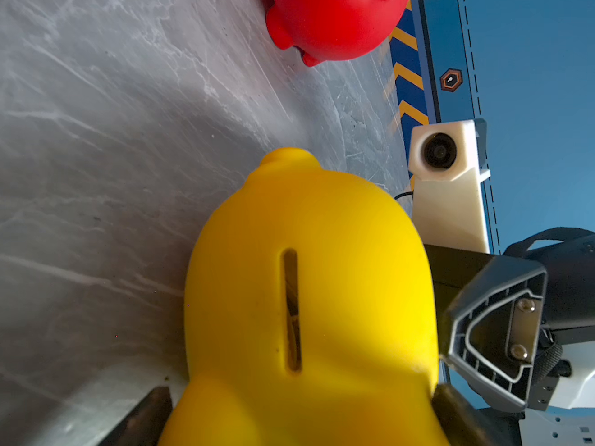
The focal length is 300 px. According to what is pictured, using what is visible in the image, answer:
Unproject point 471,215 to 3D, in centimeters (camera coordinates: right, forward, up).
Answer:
(10.7, 18.4, 0.4)

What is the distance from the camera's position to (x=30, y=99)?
10.1cm

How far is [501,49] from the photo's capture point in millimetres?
619

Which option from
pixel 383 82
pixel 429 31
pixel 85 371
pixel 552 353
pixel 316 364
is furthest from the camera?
pixel 429 31

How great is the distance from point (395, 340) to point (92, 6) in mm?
158

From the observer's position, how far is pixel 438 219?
196 millimetres

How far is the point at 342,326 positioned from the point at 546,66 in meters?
0.762

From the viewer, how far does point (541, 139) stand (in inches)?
23.70

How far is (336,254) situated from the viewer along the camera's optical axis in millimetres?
82

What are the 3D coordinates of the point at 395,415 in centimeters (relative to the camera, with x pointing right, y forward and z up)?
(2.4, 7.3, -4.5)

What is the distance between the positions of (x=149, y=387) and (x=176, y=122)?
110 mm

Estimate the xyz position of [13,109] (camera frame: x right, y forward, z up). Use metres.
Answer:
(-0.088, 0.097, 0.033)

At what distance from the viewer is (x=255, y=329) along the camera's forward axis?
82mm

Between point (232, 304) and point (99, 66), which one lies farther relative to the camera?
point (99, 66)

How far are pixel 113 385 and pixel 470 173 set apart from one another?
7.93 inches

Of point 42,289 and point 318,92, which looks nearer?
point 42,289

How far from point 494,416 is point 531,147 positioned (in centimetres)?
49.9

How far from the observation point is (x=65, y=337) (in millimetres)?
99

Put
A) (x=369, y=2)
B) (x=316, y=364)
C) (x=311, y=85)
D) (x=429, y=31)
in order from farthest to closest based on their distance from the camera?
(x=429, y=31) → (x=311, y=85) → (x=369, y=2) → (x=316, y=364)

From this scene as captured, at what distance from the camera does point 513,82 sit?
2.014 ft

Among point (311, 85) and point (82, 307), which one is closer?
point (82, 307)

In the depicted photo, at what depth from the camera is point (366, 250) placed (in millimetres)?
84

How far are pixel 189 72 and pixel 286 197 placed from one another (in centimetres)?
11.0
